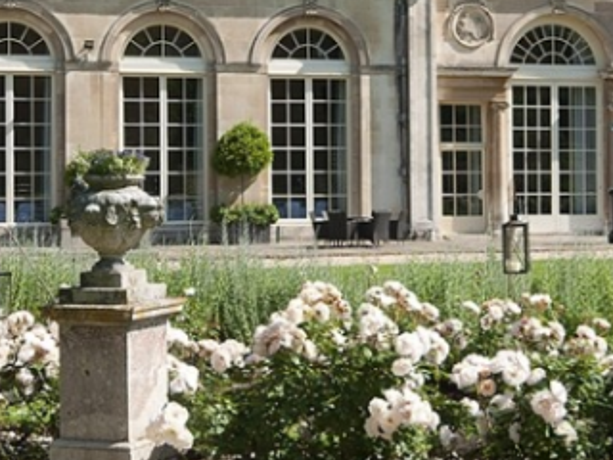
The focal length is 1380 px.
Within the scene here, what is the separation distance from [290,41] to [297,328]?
56.4 feet

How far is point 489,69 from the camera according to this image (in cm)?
2312

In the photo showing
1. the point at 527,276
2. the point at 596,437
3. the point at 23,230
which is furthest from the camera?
the point at 23,230

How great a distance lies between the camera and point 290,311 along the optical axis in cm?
622

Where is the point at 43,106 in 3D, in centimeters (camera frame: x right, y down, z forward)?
(-417, -197, 2226)

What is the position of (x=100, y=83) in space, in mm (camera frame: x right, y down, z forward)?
(-3244, -2320, 22088)

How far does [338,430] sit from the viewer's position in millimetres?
5768

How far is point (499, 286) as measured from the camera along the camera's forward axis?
10.4 meters

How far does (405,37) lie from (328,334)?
674 inches

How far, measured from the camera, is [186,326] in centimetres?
865

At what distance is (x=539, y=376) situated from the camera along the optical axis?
18.9 feet

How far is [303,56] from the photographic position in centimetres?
2291

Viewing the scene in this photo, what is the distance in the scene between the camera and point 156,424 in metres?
5.81

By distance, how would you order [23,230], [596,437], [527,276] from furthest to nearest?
[23,230] → [527,276] → [596,437]

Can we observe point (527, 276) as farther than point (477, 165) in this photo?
No

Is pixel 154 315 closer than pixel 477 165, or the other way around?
pixel 154 315

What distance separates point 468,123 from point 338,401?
717 inches

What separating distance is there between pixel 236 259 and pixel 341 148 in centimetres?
1228

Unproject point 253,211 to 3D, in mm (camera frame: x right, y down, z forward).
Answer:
(-835, -292, 22164)

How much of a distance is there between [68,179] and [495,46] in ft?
24.4

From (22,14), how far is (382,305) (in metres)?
16.4

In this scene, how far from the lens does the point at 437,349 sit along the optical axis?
6.03 meters

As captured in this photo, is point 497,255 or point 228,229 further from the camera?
point 228,229
